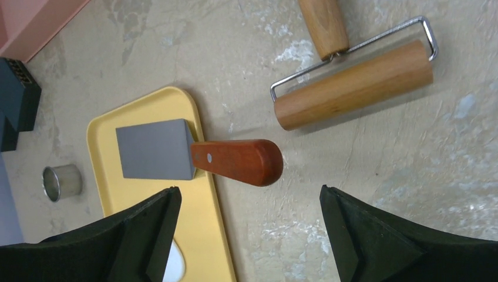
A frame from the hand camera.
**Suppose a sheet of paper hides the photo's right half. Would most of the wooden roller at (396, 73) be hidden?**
yes

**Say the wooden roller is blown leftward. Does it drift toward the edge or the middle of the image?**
the middle

